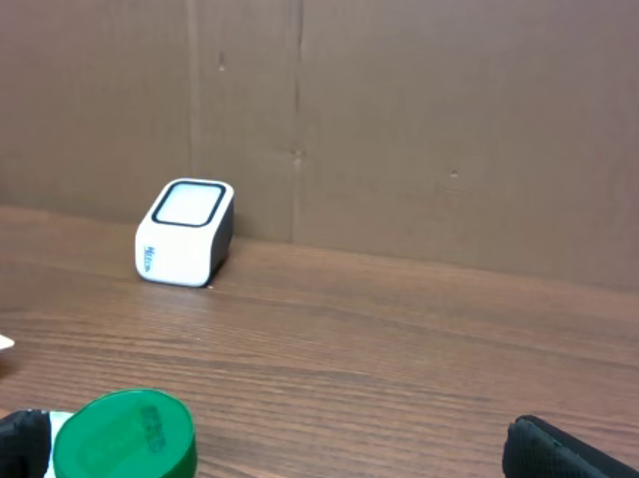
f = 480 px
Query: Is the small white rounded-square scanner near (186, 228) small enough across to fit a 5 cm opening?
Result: no
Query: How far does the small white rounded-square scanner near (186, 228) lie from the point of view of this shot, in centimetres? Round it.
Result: 52 cm
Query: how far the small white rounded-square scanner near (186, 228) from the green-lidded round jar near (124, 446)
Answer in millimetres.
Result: 327 mm
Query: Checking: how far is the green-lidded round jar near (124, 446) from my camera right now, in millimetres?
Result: 223 mm
